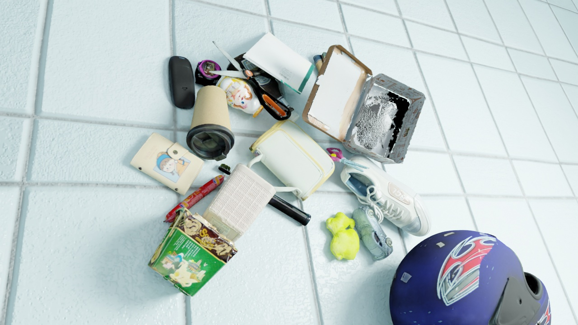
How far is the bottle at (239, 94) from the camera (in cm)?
89.8
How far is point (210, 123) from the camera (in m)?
0.781
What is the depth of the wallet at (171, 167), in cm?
78.4
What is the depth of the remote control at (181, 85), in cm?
87.8
